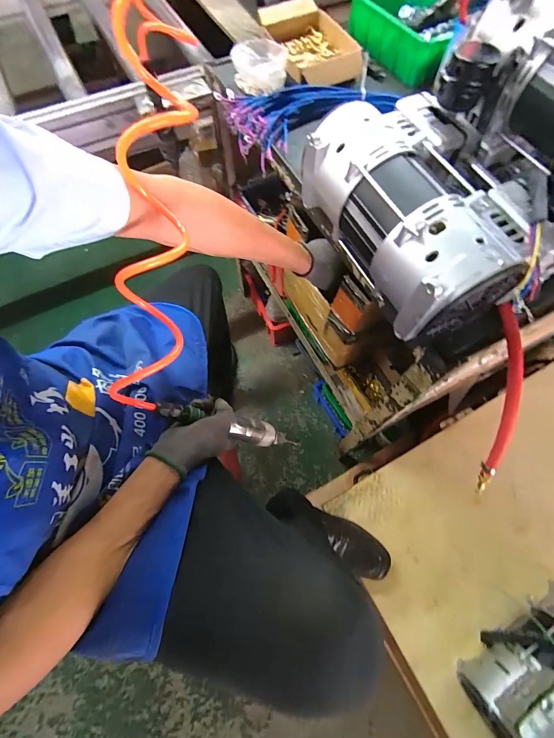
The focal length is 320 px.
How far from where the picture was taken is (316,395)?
3.722 feet

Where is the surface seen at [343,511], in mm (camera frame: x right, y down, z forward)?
(146, 311, 696)

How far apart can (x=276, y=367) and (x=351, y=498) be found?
62.1 centimetres

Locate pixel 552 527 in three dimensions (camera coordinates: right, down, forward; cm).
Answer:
(57.7, 33.2, 66.6)

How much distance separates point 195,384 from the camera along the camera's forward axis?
551mm

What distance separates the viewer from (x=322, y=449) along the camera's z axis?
1.09m

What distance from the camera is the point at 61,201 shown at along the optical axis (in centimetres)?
27.2

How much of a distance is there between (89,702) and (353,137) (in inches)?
56.09

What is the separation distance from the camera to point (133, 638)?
30.6cm

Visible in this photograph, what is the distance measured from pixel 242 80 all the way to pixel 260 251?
16.34 inches

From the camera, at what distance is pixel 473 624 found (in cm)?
62.1

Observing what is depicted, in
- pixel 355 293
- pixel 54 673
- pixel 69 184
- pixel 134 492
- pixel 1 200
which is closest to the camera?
pixel 1 200

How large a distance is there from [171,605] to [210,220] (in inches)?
17.00

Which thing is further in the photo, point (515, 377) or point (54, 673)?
point (54, 673)

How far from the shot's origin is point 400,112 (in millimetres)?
421

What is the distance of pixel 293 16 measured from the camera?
659 millimetres

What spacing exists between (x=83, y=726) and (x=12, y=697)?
924 mm

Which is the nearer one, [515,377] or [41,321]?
[515,377]

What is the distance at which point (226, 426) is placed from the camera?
0.44 m

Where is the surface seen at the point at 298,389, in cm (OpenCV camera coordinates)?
(8.1, 7.8, 118.6)

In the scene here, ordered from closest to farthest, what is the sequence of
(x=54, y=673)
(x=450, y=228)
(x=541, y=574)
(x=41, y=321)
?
(x=450, y=228) → (x=541, y=574) → (x=54, y=673) → (x=41, y=321)

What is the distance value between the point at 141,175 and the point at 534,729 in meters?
0.84

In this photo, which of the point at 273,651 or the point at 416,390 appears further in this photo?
the point at 416,390
